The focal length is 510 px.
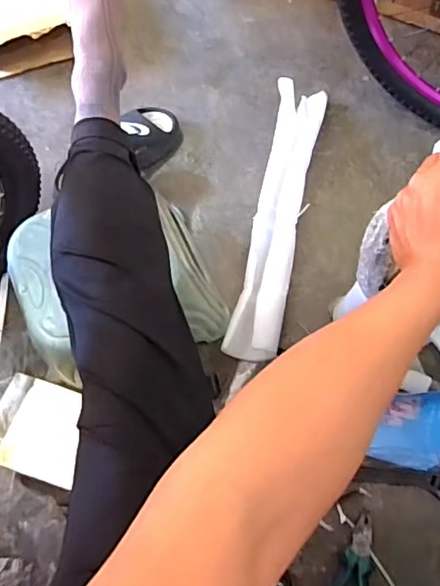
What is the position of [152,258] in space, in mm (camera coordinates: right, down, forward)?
(-86, -48, 680)

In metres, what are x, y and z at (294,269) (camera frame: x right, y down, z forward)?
(0.137, -0.046, 0.919)

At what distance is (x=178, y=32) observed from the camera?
1.08 m

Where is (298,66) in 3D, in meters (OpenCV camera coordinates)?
(0.168, -0.487, 1.021)

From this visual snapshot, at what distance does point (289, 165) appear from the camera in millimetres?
907

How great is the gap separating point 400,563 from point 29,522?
1.802 ft

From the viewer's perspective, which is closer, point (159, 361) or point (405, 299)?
point (405, 299)

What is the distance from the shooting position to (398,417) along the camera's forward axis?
84.9 centimetres

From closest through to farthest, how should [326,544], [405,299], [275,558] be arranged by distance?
[275,558]
[405,299]
[326,544]

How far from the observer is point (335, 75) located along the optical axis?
1.01 meters

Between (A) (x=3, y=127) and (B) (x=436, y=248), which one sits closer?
(B) (x=436, y=248)

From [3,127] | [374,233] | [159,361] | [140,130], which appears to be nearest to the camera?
[374,233]

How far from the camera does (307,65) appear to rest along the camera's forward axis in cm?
102.1

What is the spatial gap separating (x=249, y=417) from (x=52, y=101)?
39.89 inches

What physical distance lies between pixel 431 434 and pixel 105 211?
24.29 inches

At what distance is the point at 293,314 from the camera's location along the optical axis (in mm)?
893

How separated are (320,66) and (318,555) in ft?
2.97

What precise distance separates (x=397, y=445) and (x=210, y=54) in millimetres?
856

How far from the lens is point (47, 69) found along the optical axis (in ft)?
3.63

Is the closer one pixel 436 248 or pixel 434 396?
pixel 436 248

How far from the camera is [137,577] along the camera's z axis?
0.23 meters

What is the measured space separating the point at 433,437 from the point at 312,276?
12.95 inches

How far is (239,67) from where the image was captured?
1039 mm
